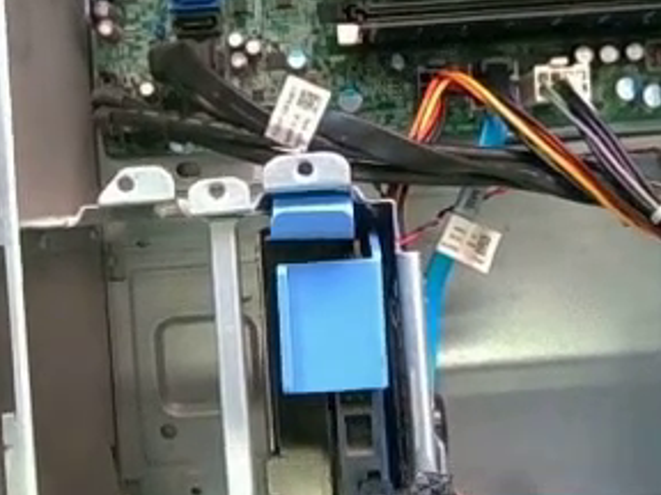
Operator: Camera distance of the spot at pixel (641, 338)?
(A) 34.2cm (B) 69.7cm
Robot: A
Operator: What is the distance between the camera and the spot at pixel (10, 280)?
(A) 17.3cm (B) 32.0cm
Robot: A
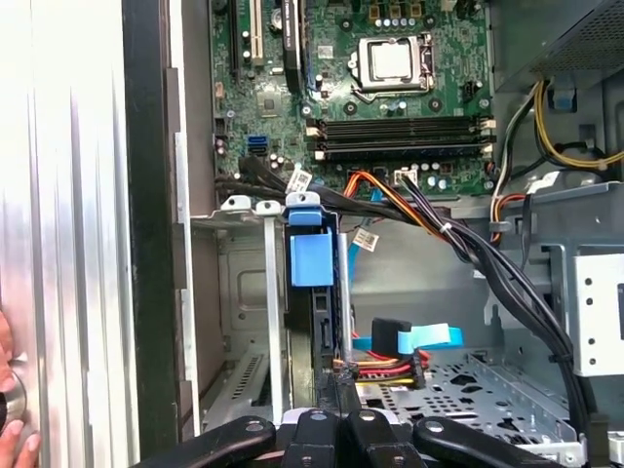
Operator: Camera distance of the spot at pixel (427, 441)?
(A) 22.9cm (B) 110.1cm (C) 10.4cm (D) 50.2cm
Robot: C
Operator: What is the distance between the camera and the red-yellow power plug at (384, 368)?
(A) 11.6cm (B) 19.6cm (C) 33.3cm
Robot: B
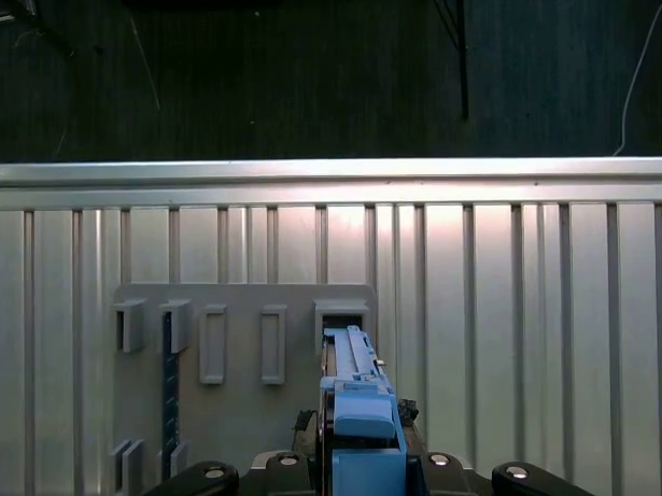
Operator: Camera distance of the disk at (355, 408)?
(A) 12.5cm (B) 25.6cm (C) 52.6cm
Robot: A
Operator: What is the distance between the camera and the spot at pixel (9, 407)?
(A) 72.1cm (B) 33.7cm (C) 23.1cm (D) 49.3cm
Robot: B
